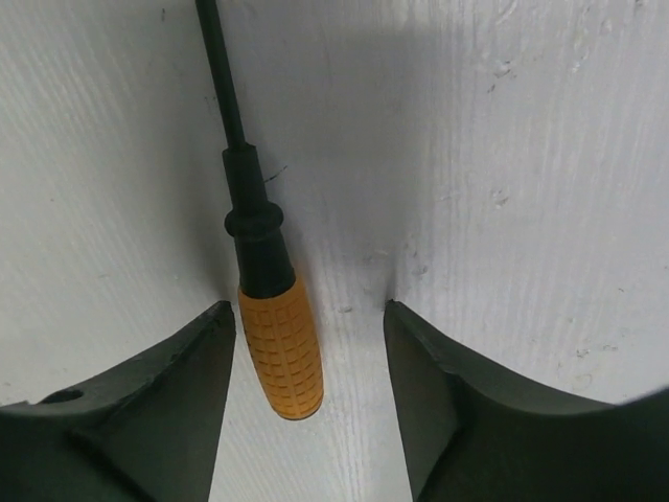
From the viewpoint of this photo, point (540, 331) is 0.16 m away.
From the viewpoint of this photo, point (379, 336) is 0.16 m away.
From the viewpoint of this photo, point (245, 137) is 0.12 m away.
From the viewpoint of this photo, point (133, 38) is 0.10 m away.
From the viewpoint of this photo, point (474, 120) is 0.12 m away.
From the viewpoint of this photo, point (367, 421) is 0.19 m away.
